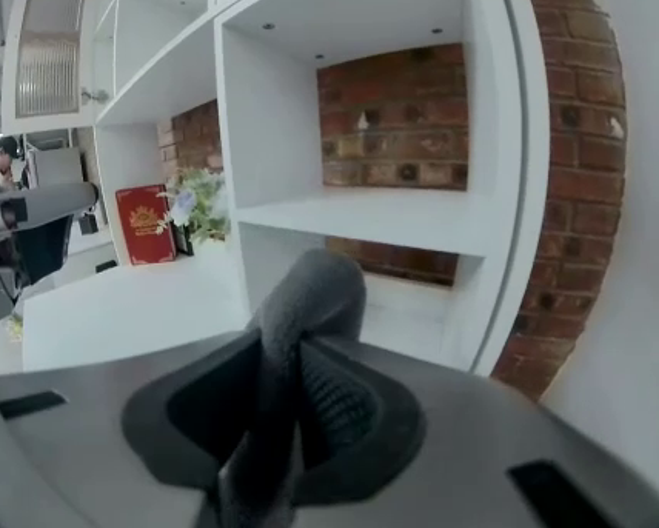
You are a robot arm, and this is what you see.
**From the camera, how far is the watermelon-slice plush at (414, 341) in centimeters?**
I can't spot any watermelon-slice plush.

